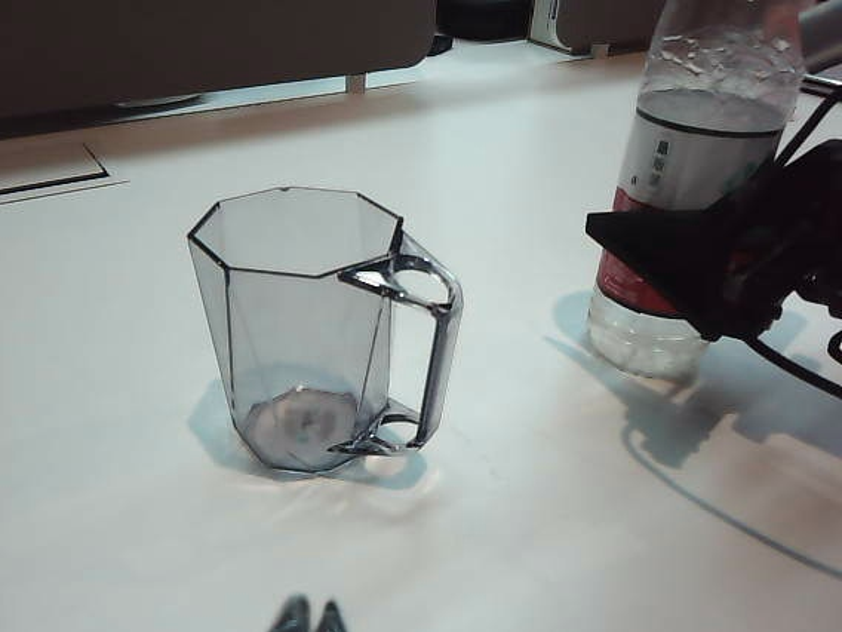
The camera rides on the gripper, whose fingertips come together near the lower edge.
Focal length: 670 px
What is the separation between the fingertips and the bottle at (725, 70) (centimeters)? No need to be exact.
It's 27 centimeters.
